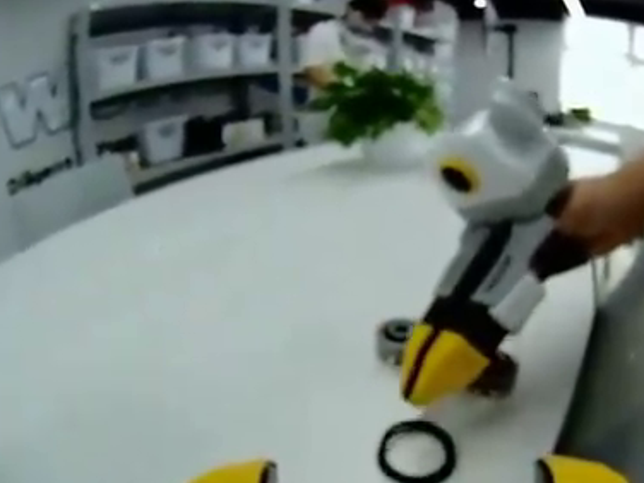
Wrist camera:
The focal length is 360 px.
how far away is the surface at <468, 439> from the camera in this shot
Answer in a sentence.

It's 188 millimeters away.

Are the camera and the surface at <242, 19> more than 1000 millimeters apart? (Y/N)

Y

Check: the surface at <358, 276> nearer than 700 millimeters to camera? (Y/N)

Y

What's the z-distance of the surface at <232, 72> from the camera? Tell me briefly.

Estimated at 2172 millimeters.

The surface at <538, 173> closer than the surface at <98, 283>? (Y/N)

Y

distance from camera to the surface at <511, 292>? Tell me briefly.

About 170 millimeters from the camera.

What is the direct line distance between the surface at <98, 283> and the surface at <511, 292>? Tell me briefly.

Around 553 millimeters, point to point.

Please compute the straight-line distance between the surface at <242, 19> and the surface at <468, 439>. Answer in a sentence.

I get 3044 millimeters.

